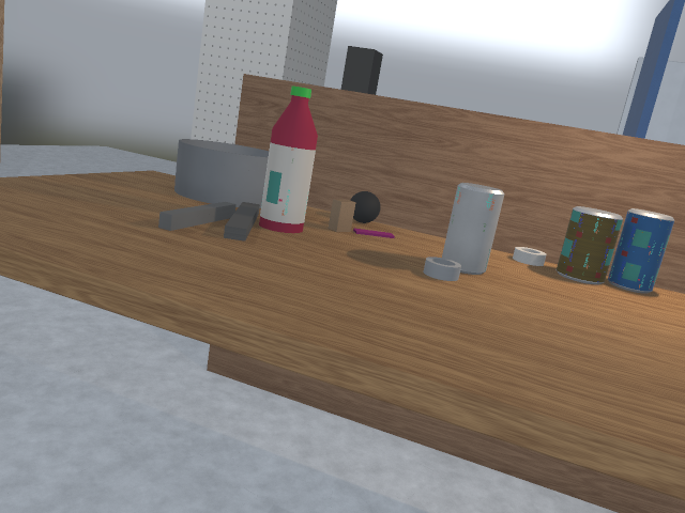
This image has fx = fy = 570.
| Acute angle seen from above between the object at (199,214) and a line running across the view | 70 deg |
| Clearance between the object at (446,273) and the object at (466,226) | 20 mm |
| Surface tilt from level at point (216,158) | 90 deg |
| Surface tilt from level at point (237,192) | 89 deg |
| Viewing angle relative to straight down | 76 deg |
